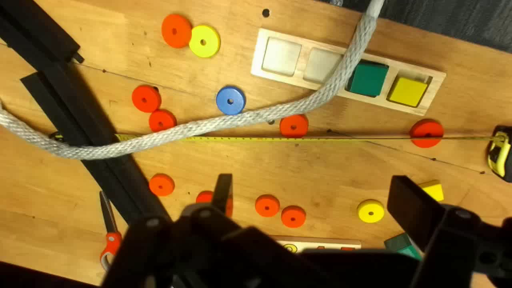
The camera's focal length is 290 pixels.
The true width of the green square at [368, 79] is four centimetres.
